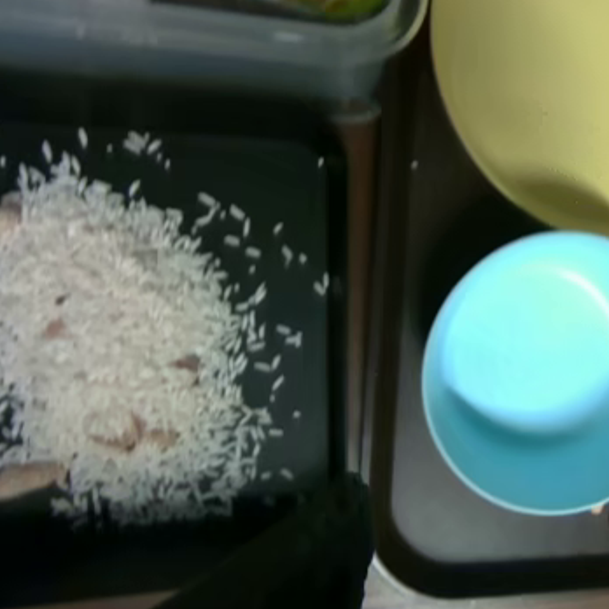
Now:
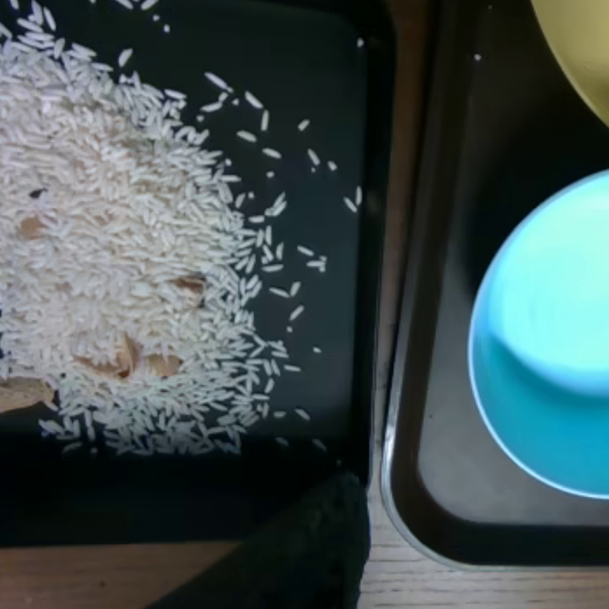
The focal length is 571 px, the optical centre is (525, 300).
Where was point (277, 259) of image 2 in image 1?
[260, 339]
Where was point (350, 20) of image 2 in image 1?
[311, 147]
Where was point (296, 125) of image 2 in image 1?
[272, 228]
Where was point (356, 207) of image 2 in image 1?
[324, 289]
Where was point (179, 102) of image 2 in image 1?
[177, 218]
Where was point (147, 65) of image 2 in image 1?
[152, 191]
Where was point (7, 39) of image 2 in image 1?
[42, 182]
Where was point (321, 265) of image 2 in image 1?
[297, 340]
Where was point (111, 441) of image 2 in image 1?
[115, 514]
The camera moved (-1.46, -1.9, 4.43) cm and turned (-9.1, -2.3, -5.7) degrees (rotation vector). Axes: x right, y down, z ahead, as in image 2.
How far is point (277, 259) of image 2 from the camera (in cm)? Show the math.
In image 1: (260, 339)
Lens distortion: small
Without the rotation = (260, 339) rotated by (9.1, 2.3, 5.7) degrees = (288, 223)
Shift in y = 223 - 259 = -36 px
Pixels from centre = 223 - 300 = -77 px
Depth = (focal length · move down - pixels from centre · move ahead) / shift = (571 · (-1.9) - (-77) · 4.43) / (-36) = (-1084.9 - (-341.11)) / (-36) = -743.79 / (-36) = 20.7 cm
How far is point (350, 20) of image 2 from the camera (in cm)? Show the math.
In image 1: (311, 147)
Lens distortion: small
Without the rotation = (311, 147) rotated by (9.1, 2.3, 5.7) degrees = (346, 27)
Shift in y = 27 - 20 = 7 px, too small to triangulate
Depth by eye ≈ 19.3 cm
